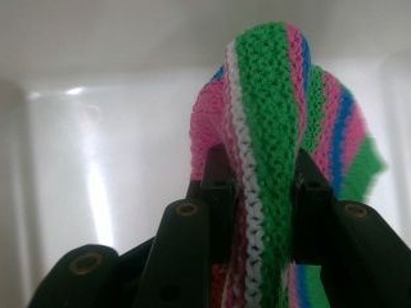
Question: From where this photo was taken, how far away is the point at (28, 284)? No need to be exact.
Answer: 15 centimetres

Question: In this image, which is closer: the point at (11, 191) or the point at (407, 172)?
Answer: The point at (11, 191)

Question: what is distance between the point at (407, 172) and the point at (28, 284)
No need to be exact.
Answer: 23 centimetres

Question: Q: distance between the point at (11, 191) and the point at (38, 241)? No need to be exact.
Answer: 3 centimetres

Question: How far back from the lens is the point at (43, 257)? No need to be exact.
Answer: 15 centimetres

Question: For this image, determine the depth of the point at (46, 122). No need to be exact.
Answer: 15 centimetres

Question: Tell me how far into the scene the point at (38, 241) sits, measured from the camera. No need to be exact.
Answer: 15 centimetres

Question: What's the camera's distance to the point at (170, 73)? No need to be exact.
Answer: 15 centimetres

